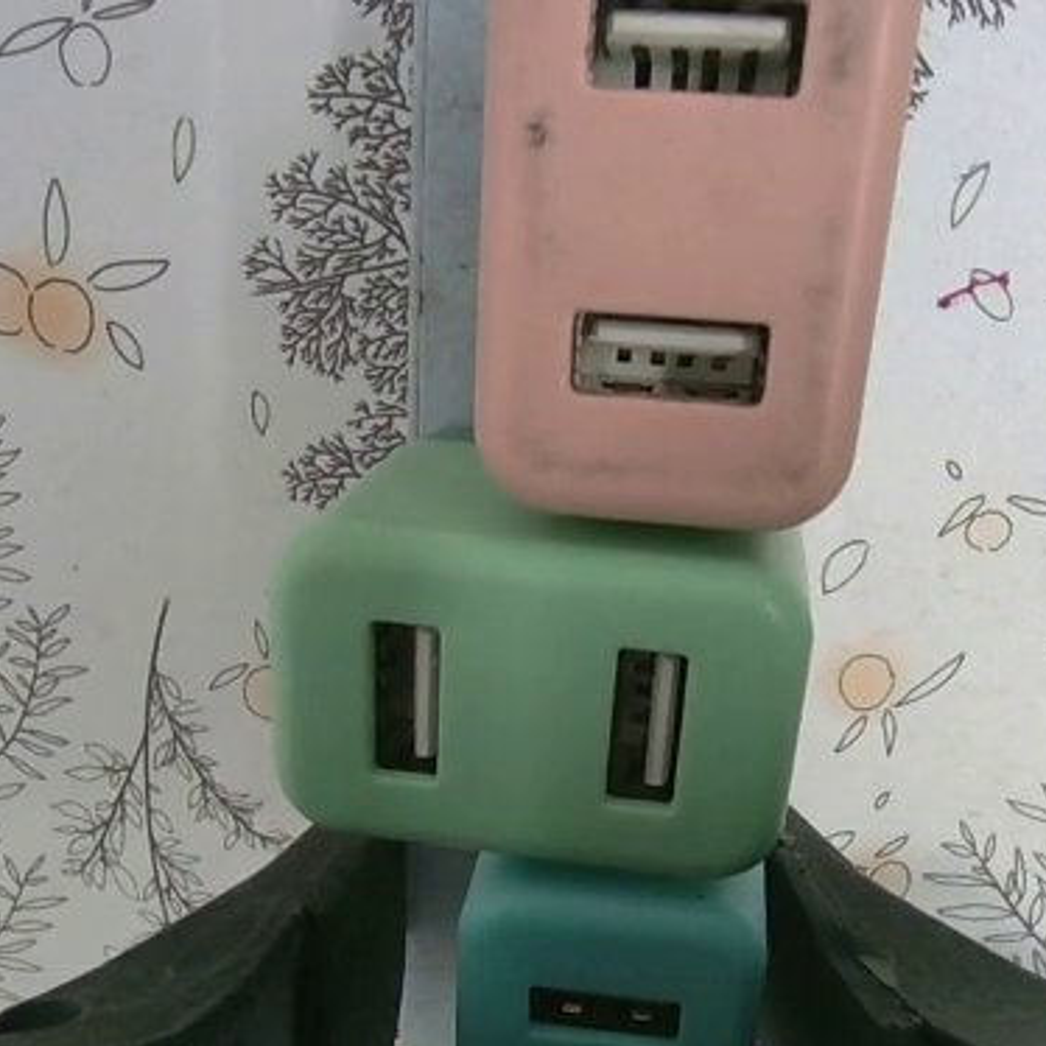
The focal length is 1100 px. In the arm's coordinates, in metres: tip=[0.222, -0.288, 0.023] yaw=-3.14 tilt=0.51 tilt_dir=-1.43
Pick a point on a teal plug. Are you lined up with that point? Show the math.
Teal plug: at (608, 985)
Spot straight below the gripper: (571, 811)
Error right in the image ≈ 0.009 m
Error up in the image ≈ 0.015 m, ignoring height (the point only appears below the landing spot because of the viewpoint)
Image right, in the arm's axes = (cos(yaw), sin(yaw)) = (cos(-3.14), sin(-3.14)) = (-1.000, -0.002)
Image up, in the arm's axes = (-sin(yaw), cos(yaw)) = (0.002, -1.000)
Move = error right * image right + error up * image up = 0.009 * (-1.000, -0.002) + 0.015 * (0.002, -1.000) = (-0.009, -0.015) m
Target = tip + move = (0.222, -0.288) + (-0.009, -0.015) = (0.213, -0.303) m
Distance to move = sqrt((-0.009)^2 + (-0.015)^2) = 0.017 m
Lined up (within 0.02 m)? 0.017 < 0.02, so yes
